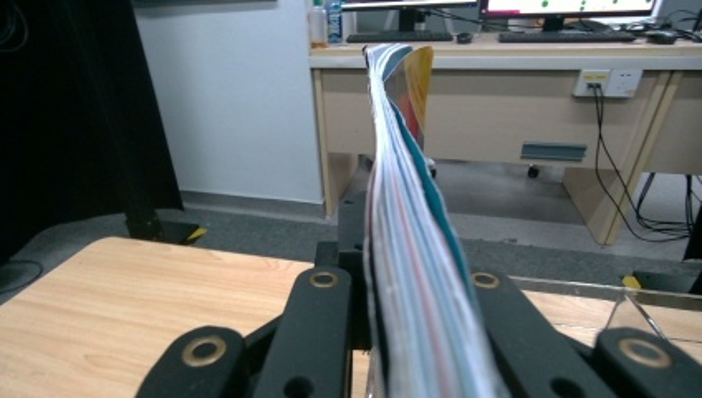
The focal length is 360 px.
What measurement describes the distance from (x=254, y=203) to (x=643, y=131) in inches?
62.26

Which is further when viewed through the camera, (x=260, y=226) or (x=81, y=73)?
(x=260, y=226)

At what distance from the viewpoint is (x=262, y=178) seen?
167.0 centimetres

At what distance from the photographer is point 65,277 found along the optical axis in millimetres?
469

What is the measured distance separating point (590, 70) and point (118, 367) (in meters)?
1.424

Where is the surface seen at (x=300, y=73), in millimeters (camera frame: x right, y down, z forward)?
(-190, -477, 1375)

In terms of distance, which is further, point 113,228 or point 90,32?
point 113,228

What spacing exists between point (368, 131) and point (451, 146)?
33.3 centimetres

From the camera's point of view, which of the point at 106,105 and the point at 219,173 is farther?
the point at 219,173

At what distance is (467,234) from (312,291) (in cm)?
159.6

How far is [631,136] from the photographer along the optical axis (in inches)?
49.07

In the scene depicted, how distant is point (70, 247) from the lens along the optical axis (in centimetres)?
163.4

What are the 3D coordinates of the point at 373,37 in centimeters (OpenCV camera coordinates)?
(10.2, -71.0, 158.1)

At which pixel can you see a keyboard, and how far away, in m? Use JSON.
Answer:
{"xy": [570, 37], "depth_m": 1.336}

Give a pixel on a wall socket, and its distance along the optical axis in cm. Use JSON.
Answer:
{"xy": [603, 78], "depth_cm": 116.9}

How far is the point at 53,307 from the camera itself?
421 mm

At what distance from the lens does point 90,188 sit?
1.553 meters

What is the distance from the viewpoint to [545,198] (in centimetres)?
180.6

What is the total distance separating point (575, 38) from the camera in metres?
1.311
